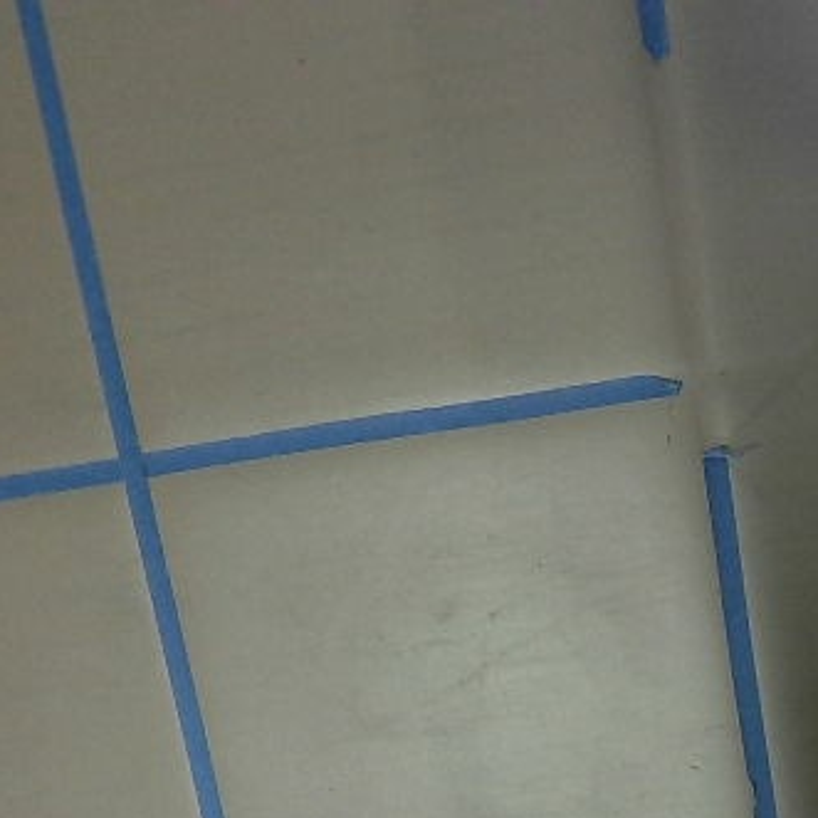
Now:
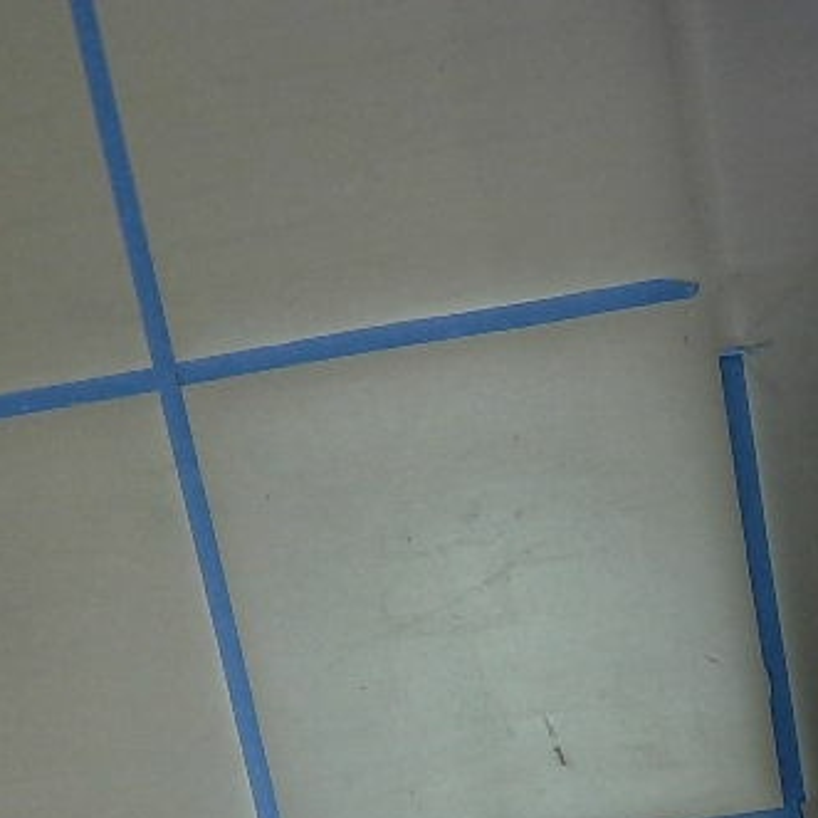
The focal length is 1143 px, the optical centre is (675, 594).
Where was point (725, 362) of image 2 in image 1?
[709, 462]
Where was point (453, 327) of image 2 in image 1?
[428, 422]
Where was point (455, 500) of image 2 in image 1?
[429, 599]
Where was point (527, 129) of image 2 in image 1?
[506, 220]
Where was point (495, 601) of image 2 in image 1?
[469, 704]
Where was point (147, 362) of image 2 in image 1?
[112, 452]
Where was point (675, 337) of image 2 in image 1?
[658, 436]
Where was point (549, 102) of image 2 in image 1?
[530, 192]
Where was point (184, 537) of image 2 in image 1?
[149, 632]
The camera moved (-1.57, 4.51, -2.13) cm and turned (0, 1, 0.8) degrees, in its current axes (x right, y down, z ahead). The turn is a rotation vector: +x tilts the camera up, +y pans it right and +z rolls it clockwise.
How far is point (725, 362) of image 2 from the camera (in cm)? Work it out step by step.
In image 1: (709, 462)
Lens distortion: small
Without the rotation = (709, 462) rotated by (0, -1, -0.8) degrees = (687, 462)
Disparity in y = 462 - 362 = 100 px
Pixels from centre = 462 - 594 = -132 px
Depth = (focal length · move down - pixels from centre · move ahead) / disparity = (1143 · 4.51 - (-132) · (-2.13)) / 100 = (5154.93 - 281.16) / 100 = 4873.77 / 100 = 48.7 cm
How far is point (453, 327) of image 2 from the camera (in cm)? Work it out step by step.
In image 1: (428, 422)
Lens distortion: small
Without the rotation = (428, 422) rotated by (0, -1, -0.8) degrees = (405, 425)
Disparity in y = 425 - 327 = 98 px
Pixels from centre = 425 - 594 = -169 px
Depth = (focal length · move down - pixels from centre · move ahead) / disparity = (1143 · 4.51 - (-169) · (-2.13)) / 98 = (5154.93 - 359.97) / 98 = 4794.96 / 98 = 48.9 cm
